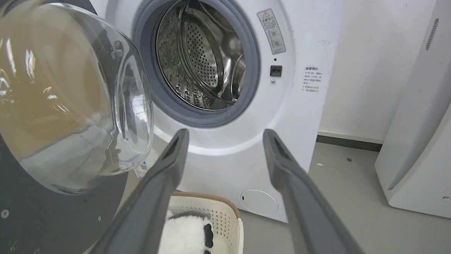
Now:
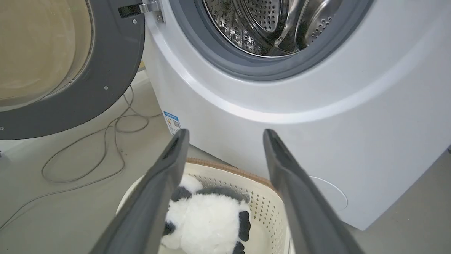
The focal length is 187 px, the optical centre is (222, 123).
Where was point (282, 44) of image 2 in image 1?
[223, 95]
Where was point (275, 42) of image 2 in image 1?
[218, 93]
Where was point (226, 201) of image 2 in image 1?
[193, 219]
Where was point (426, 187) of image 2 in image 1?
[335, 187]
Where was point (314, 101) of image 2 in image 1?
[242, 138]
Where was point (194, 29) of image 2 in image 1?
[158, 95]
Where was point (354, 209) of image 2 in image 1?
[284, 208]
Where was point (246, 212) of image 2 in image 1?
[209, 225]
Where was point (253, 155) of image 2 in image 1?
[210, 182]
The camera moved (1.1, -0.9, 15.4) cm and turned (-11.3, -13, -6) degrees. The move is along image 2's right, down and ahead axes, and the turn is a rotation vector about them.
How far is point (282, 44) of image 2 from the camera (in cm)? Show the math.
Same point in image 1: (223, 95)
Lens distortion: small
Corrected for the turn = (223, 95) rotated by (11.3, 13, 6) degrees = (273, 57)
Shift in y = 57 − 44 = 13 px
Pixels from centre = 57 − 123 = -66 px
Depth = (focal length × move down − pixels from centre × move ahead) ÷ shift = (187 × (-0.9) − (-66) × 15.4) ÷ 13 = (-168.3 − (-1016.4)) ÷ 13 = 848.1 ÷ 13 = 65.2 cm
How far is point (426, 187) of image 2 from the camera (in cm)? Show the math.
Same point in image 1: (335, 187)
Lens distortion: too large to triangulate
Depth by eye ≈ 47.7 cm
